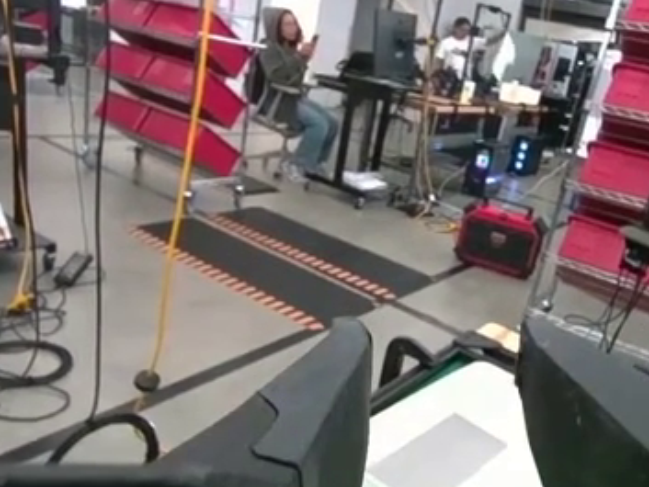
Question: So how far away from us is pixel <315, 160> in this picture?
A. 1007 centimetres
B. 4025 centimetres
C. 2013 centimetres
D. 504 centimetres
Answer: D

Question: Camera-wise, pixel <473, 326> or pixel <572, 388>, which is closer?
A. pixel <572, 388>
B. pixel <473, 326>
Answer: A

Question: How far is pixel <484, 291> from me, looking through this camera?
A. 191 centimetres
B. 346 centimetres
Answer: B

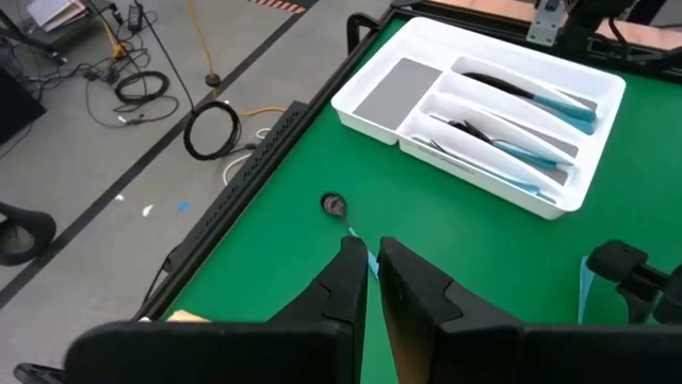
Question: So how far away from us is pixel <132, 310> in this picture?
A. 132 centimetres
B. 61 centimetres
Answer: A

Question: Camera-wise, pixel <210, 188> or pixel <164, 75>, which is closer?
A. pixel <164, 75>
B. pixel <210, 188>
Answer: B

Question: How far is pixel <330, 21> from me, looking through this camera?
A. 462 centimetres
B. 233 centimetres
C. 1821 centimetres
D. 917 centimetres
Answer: B

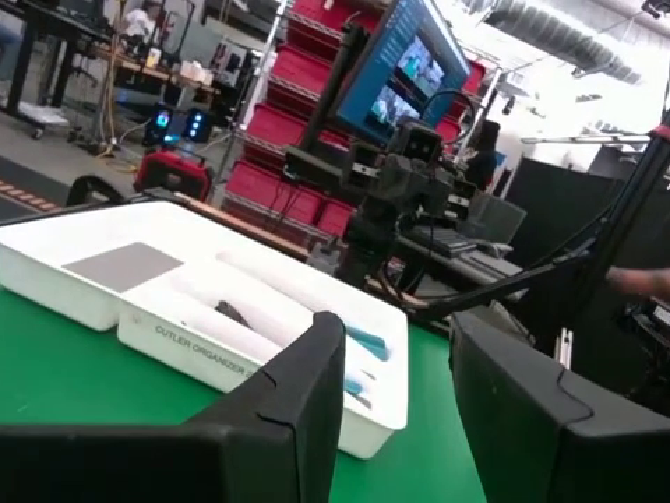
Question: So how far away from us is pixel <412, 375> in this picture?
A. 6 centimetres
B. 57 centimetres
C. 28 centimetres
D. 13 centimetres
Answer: B

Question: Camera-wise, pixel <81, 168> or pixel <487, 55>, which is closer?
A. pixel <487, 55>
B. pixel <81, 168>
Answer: B

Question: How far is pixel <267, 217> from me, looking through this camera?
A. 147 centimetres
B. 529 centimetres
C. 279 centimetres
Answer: C

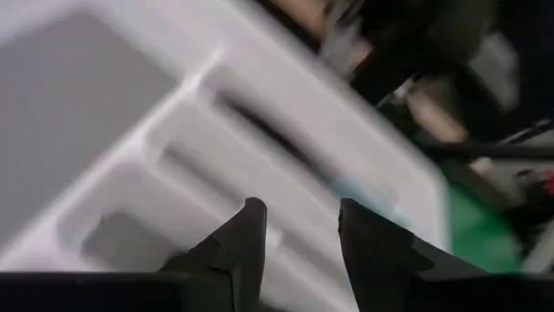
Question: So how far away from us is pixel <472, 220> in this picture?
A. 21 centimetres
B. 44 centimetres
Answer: B

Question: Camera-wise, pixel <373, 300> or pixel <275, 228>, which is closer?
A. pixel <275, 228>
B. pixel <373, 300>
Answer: B

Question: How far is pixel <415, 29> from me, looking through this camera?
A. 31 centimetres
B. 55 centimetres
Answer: A

